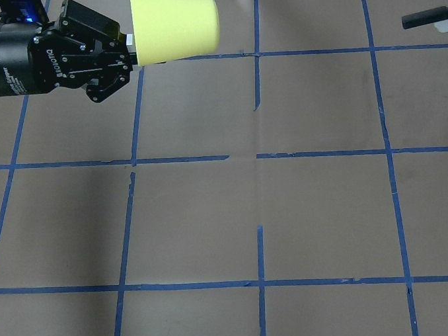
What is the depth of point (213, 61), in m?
0.985
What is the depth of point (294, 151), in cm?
88.3
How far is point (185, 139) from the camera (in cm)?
90.6
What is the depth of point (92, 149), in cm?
91.0
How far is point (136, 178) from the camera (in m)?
0.875
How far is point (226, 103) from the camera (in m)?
0.939
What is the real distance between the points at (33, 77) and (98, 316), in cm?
46.3
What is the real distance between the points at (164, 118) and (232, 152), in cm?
16.1
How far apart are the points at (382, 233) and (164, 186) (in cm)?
40.5
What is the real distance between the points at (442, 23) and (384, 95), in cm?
53.9
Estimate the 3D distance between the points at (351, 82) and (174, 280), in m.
0.520
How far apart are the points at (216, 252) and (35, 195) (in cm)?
36.5
